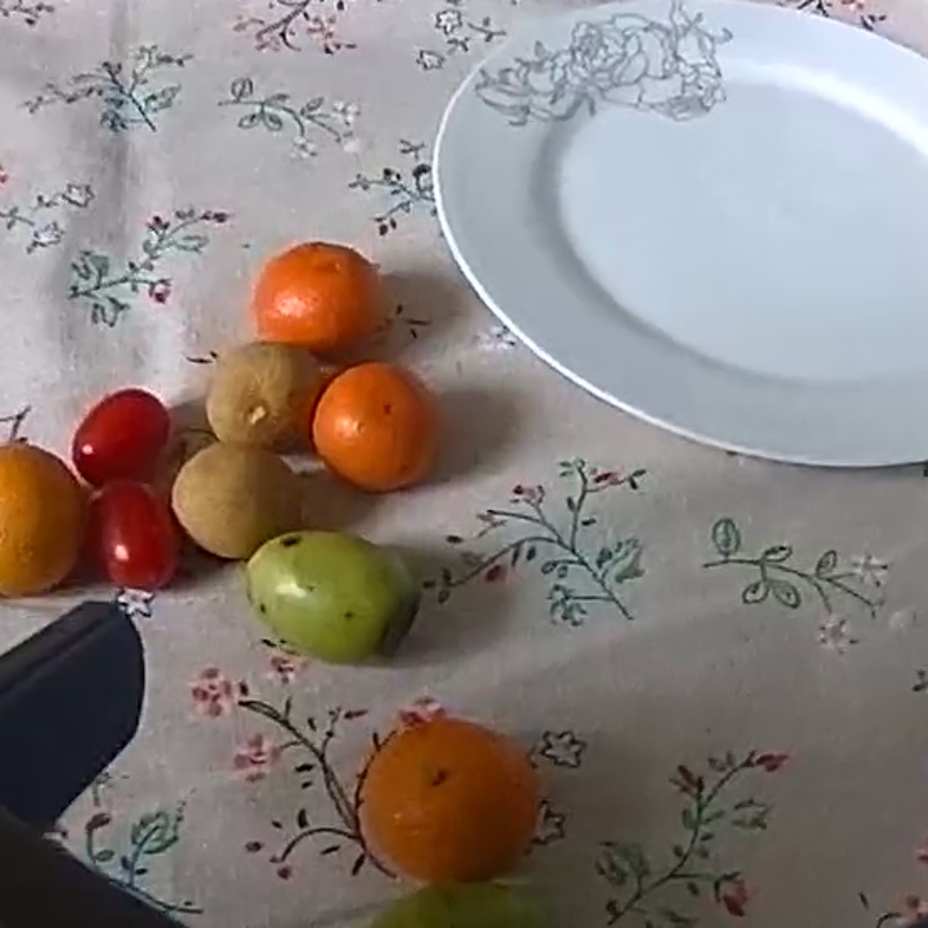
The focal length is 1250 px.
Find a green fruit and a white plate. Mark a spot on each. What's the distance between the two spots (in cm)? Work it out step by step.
Green fruit: pixel (336, 599), depth ≈ 25.4 cm
White plate: pixel (766, 229), depth ≈ 37.7 cm
Offset across the image ≈ 14.0 cm
Depth offset = 37.7 - 25.4 = 12.3 cm
Distance = sqrt(offset across the image^2 + depth offset^2) = sqrt(14.0^2 + 12.3^2) = 18.6 cm
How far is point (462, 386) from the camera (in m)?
0.33
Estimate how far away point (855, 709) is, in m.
0.27
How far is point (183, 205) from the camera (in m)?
0.36
